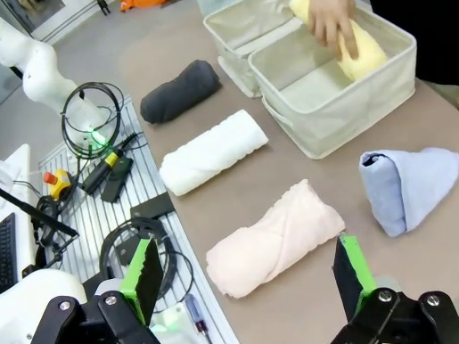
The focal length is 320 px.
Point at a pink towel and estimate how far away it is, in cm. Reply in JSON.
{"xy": [277, 235], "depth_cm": 47.1}
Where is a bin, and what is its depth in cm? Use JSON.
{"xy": [340, 106], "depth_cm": 52.4}
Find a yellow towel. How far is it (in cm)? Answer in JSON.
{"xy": [362, 57], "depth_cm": 56.5}
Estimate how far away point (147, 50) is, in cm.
103.7
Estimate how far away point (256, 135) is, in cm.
62.4
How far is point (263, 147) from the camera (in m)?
0.671
